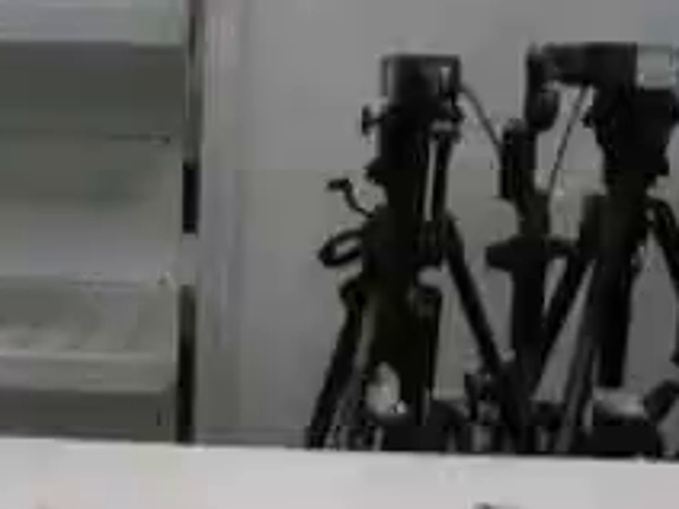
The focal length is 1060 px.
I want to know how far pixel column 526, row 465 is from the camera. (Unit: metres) 0.670 metres from the camera.
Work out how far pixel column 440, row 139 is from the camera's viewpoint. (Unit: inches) Roughly 43.7 inches.
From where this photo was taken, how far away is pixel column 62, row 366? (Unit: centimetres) About 108.6 centimetres from the camera.
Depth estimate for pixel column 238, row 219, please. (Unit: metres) The camera is 1.571 metres from pixel column 238, row 219.
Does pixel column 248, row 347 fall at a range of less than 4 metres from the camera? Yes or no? Yes
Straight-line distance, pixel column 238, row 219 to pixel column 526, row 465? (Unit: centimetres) roughly 95.8 centimetres
